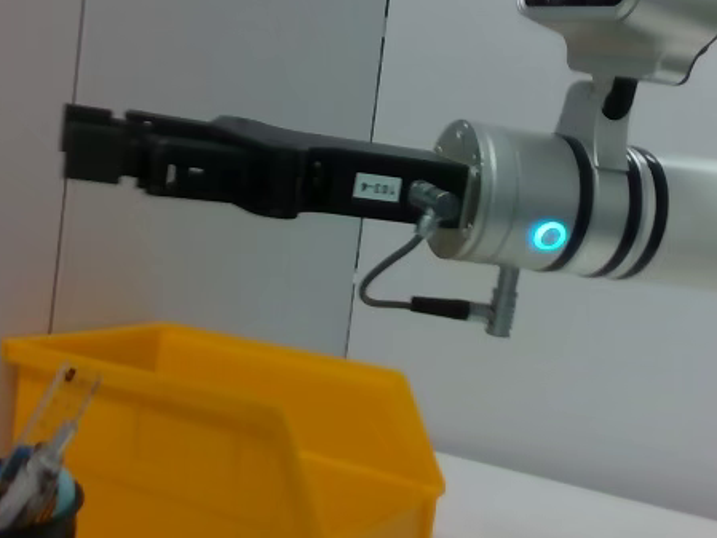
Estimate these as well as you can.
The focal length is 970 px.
**How much farther from the viewer is the surface at (657, 516) than the surface at (10, 473), in millimetres?**
394

**How much distance separates the camera from the surface at (470, 431), in millimetres?**
879

**I'd like to know the distance between the surface at (558, 55) and the surface at (10, 473). Answer in millimetres.**
622

